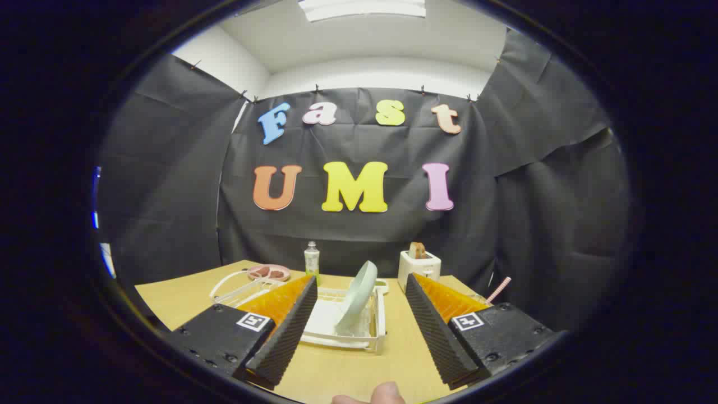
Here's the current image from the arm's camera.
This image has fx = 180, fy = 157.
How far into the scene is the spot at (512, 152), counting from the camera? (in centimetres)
67.3 centimetres

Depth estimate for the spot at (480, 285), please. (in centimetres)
85.6 centimetres

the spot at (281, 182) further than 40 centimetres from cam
yes

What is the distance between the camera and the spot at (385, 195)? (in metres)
0.928 metres

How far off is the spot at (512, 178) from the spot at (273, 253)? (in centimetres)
140.4 centimetres

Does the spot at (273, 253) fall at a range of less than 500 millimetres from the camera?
no

